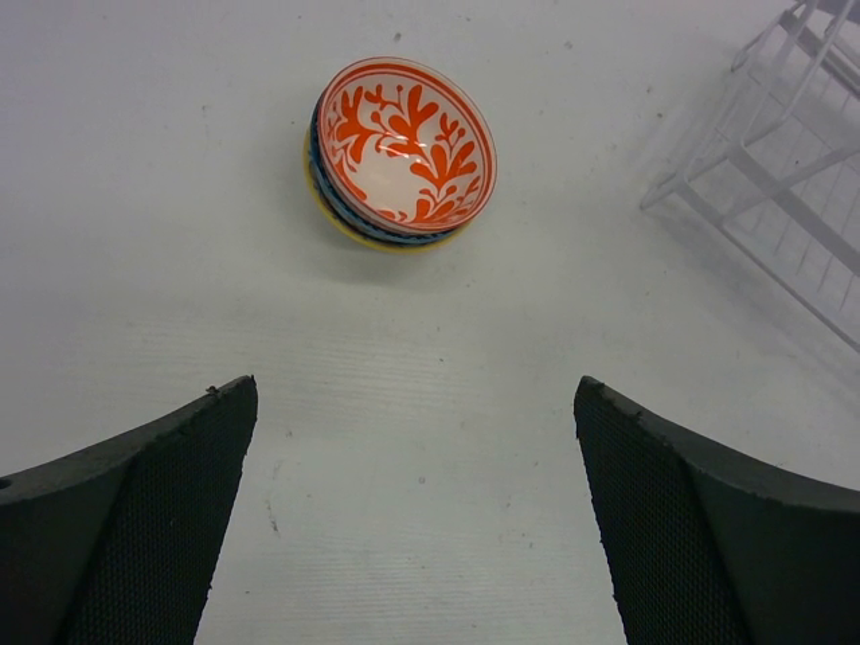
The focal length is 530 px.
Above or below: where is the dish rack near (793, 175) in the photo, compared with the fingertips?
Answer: above
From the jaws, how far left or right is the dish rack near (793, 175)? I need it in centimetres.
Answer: right 24.8 cm
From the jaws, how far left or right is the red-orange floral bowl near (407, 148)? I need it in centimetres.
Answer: left 1.1 cm
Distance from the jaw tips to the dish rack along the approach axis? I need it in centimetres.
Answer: 22.5 cm
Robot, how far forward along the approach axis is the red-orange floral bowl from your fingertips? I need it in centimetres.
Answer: 25.4 cm
